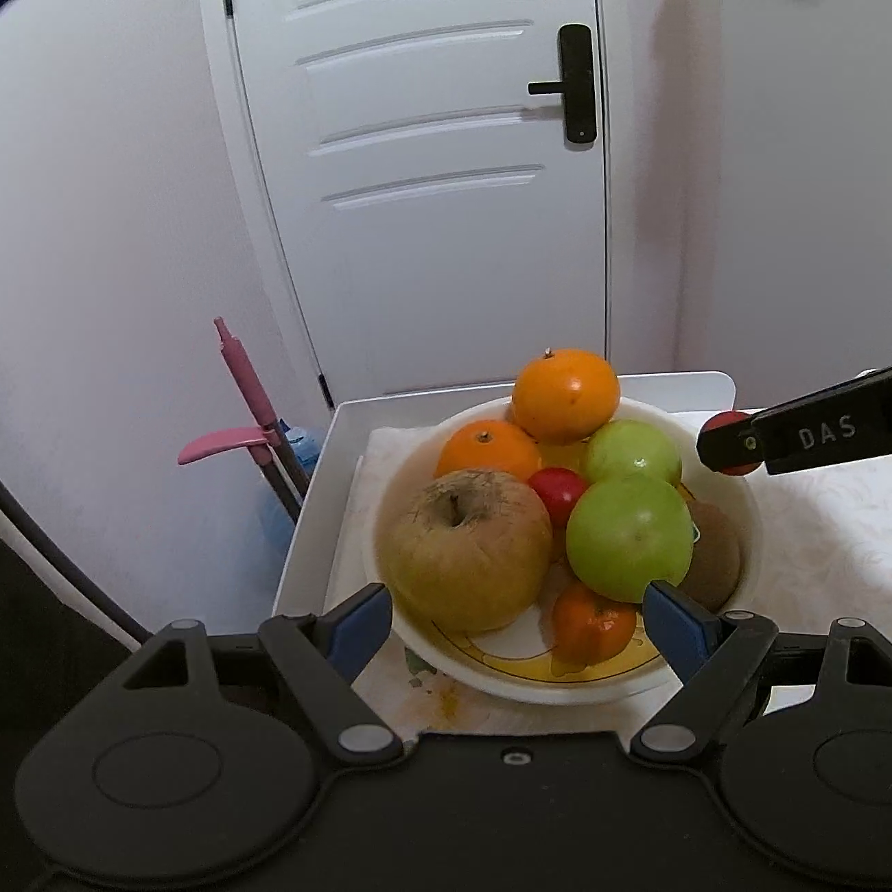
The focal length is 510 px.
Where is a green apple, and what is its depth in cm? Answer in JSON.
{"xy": [628, 531], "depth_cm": 18.1}
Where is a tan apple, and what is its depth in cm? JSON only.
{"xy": [468, 552], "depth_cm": 19.4}
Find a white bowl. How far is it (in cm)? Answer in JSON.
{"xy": [510, 661], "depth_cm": 22.2}
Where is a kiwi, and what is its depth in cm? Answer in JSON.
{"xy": [713, 577], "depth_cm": 20.9}
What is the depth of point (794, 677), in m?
0.086
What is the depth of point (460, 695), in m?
0.215
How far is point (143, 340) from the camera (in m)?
0.639
